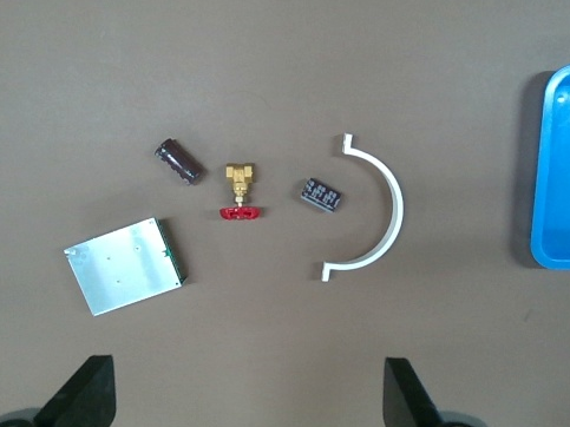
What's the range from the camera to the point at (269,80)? 59.8 cm
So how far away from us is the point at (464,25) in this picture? 58.8 cm
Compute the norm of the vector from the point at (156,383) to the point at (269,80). 46.1 cm
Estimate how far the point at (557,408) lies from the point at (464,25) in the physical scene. 56.3 cm
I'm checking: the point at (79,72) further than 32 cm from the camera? Yes
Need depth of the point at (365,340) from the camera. 65.6 cm
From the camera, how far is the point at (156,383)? 66.6 cm
